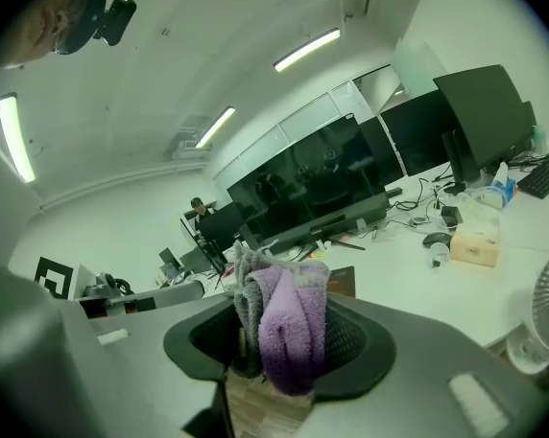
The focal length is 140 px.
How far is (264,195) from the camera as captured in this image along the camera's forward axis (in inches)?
25.00

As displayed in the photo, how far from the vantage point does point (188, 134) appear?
3.037 metres

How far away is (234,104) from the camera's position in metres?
2.944

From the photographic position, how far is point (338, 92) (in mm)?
2169

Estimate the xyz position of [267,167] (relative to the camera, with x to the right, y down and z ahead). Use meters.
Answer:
(-0.031, -0.216, 0.583)

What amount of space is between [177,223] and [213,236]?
243.0 centimetres

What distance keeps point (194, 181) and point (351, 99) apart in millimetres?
4226

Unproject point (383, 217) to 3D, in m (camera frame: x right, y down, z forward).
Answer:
(0.501, -0.009, 0.573)

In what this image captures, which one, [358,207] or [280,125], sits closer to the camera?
[358,207]

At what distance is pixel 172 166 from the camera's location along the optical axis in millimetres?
2966

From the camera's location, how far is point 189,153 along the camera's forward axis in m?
3.199

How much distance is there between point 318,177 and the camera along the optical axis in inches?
20.64

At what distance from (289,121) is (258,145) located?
883mm

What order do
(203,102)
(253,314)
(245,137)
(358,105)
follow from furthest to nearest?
1. (245,137)
2. (203,102)
3. (358,105)
4. (253,314)

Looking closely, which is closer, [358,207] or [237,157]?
[358,207]

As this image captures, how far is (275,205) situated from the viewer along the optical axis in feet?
2.079

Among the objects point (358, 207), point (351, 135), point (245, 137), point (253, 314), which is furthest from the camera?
point (245, 137)

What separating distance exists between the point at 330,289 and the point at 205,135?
3310 mm

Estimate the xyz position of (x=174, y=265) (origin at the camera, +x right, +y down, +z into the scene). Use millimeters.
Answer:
(-1323, 619, 1656)

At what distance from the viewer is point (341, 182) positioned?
0.498 metres

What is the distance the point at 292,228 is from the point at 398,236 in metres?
0.431

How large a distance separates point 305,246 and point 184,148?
358.6 cm

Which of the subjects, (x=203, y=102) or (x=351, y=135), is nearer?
(x=351, y=135)
